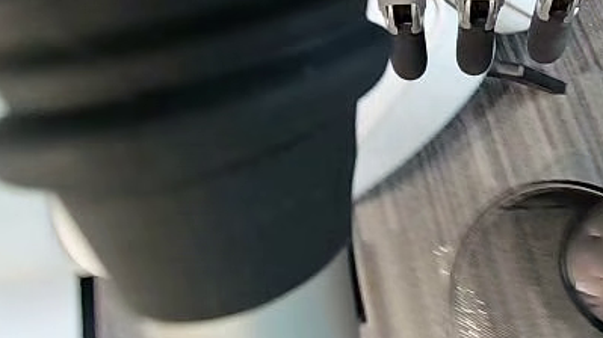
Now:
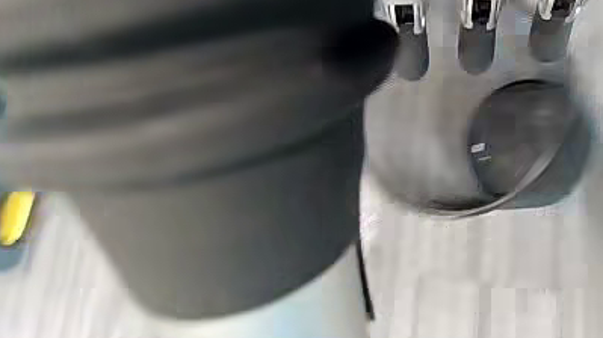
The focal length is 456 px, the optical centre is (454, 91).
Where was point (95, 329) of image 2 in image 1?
out of view
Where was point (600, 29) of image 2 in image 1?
out of view
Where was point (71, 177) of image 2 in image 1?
on the gripper
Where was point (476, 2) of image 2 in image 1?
on the gripper
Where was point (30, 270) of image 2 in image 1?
out of view
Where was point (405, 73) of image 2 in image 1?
on the gripper
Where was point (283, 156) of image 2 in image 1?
on the gripper
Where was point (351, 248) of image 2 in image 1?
on the gripper
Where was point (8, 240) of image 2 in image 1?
out of view
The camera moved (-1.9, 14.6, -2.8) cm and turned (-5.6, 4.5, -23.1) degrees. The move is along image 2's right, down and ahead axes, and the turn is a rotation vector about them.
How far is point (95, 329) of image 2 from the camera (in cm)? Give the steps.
In image 1: out of view, so can't triangulate
Depth ≈ 95.5 cm
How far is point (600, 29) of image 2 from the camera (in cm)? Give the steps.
In image 1: out of view, so can't triangulate
Depth ≈ 62.5 cm
